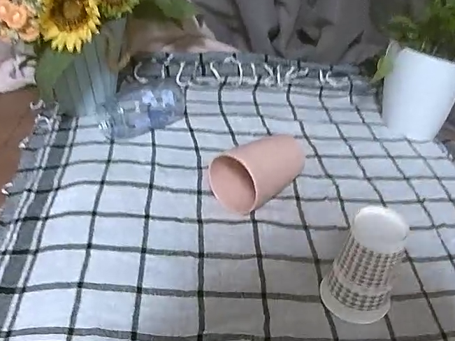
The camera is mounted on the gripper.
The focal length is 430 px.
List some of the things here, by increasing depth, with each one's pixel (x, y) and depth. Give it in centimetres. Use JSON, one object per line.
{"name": "patterned paper cup", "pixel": [356, 288], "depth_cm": 37.1}
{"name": "pink cup", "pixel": [243, 178], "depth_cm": 49.1}
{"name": "clear plastic bottle", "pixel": [135, 111], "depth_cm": 58.0}
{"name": "glass vase", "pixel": [90, 80], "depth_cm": 61.7}

